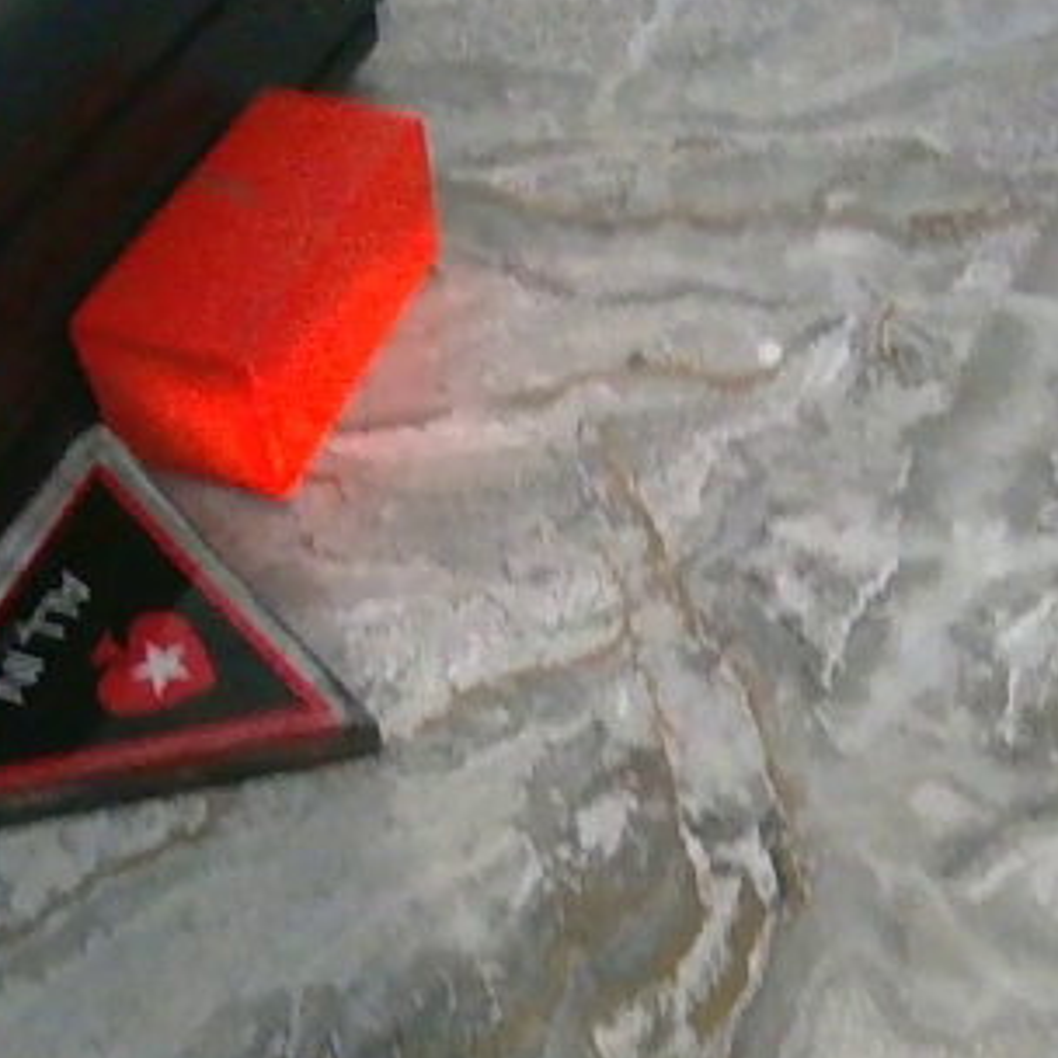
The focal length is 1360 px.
A ruler laid along the salmon-coloured cardboard paper box @ 241,318 would read about 6.6 cm.
From the image, the width of the salmon-coloured cardboard paper box @ 241,318 is estimated at 3.9 cm.
